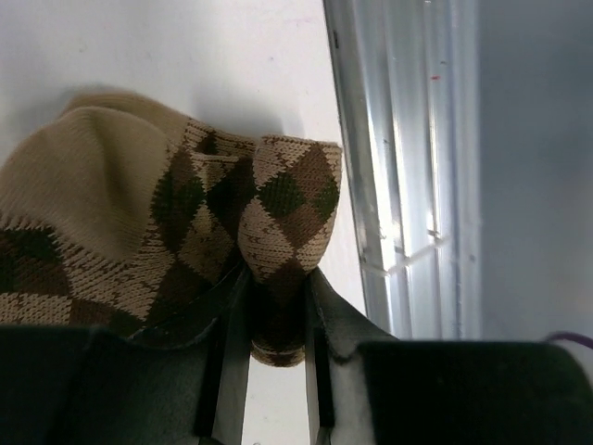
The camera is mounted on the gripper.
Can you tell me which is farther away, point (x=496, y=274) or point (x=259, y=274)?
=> The farther one is point (x=496, y=274).
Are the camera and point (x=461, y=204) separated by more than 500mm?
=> no
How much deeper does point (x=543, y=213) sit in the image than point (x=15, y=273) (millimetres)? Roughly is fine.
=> I'd say 197mm.
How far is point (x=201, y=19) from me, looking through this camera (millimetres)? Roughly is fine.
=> Roughly 129mm from the viewpoint.
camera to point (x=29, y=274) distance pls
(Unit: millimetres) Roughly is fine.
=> The depth is 102mm.
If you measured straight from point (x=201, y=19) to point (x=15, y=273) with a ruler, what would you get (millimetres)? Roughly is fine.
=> Approximately 102mm.
